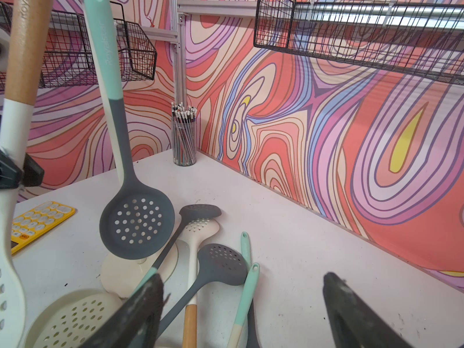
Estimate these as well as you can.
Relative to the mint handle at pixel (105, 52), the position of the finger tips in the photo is lower.
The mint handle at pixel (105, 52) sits 21.9 cm from the gripper's fingertips.
